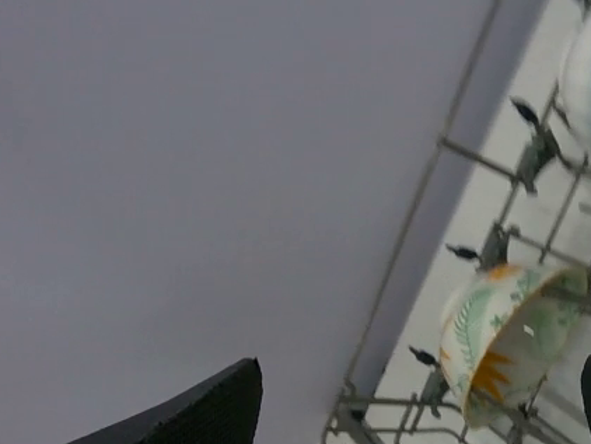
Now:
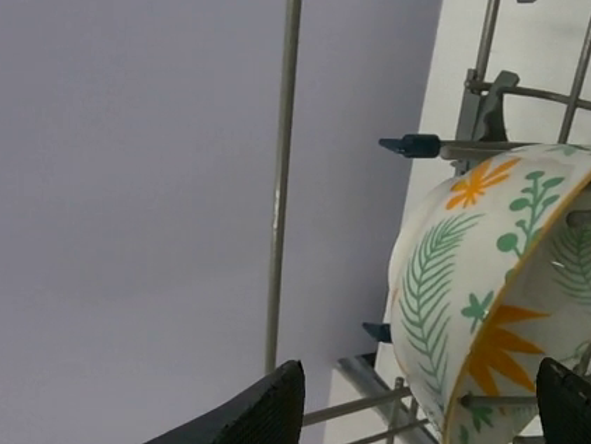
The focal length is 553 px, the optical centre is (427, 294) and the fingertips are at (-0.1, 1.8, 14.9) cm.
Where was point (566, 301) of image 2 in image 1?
[527, 356]
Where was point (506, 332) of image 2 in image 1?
[490, 367]
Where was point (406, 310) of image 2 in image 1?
[458, 323]
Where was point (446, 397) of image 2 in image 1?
[471, 373]
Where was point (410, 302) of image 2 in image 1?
[461, 320]
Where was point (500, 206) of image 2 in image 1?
[512, 282]
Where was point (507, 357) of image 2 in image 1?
[489, 380]
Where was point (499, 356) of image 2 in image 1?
[485, 378]
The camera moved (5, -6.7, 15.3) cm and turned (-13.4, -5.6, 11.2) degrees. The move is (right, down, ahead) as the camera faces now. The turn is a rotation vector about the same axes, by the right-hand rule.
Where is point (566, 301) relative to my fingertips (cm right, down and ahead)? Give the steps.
In image 1: (527, 356)
Lens distortion: small
Without the rotation = (527, 356) rotated by (13.4, 5.6, -11.2) degrees = (582, 200)
Shift in y = 200 − 301 = -101 px
Pixels from centre = 200 − 294 = -94 px
Depth = (focal length × move down − pixels from centre × move ahead) ÷ shift = (553 × (-6.7) − (-94) × 15.3) ÷ (-101) = (-3705.1 − (-1438.2)) ÷ (-101) = -2266.9 ÷ (-101) = 22.4 cm
Right of the camera = (x − centre x) × depth ÷ focal length = (566 − 427) × 22.4 ÷ 553 = 5.6 cm
Down from the camera = (y − centre y) × depth ÷ focal length = (301 − 294) × 22.4 ÷ 553 = 0.3 cm
Offset = (right, down, depth) − fingertips = (5.6, 0.3, 22.4) − (-0.1, 1.8, 14.9) = (5.7, -1.5, 7.5) cm
Would closing now pinch that exact spot? no
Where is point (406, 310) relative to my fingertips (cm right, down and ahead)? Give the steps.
In image 1: (458, 323)
Lens distortion: small
Without the rotation = (458, 323) rotated by (13.4, 5.6, -11.2) degrees = (506, 181)
Shift in y = 181 − 310 = -129 px
Pixels from centre = 181 − 294 = -113 px
Depth = (focal length × move down − pixels from centre × move ahead) ÷ shift = (553 × (-6.7) − (-113) × 15.3) ÷ (-129) = (-3705.1 − (-1728.9)) ÷ (-129) = -1976.2 ÷ (-129) = 15.3 cm
Right of the camera = (x − centre x) × depth ÷ focal length = (406 − 427) × 15.3 ÷ 553 = -0.6 cm
Down from the camera = (y − centre y) × depth ÷ focal length = (310 − 294) × 15.3 ÷ 553 = 0.4 cm
Offset = (right, down, depth) − fingertips = (-0.6, 0.4, 15.3) − (-0.1, 1.8, 14.9) = (-0.5, -1.4, 0.4) cm
Would closing now pinch that exact spot? maybe
